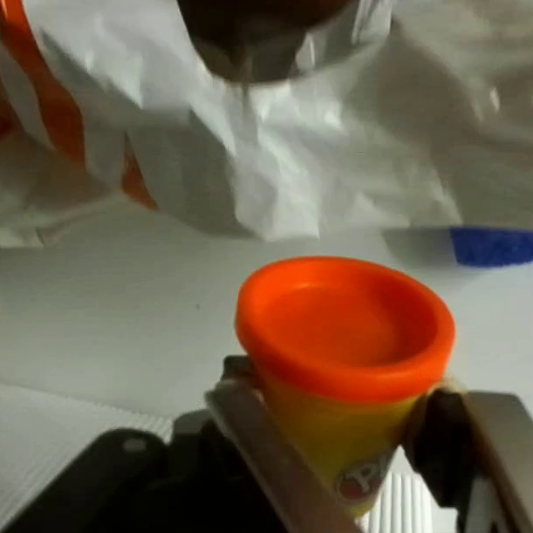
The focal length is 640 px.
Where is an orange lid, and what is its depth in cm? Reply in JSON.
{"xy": [344, 324], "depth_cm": 15.2}
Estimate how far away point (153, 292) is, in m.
0.44
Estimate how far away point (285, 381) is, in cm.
13.6
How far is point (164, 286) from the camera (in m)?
0.43
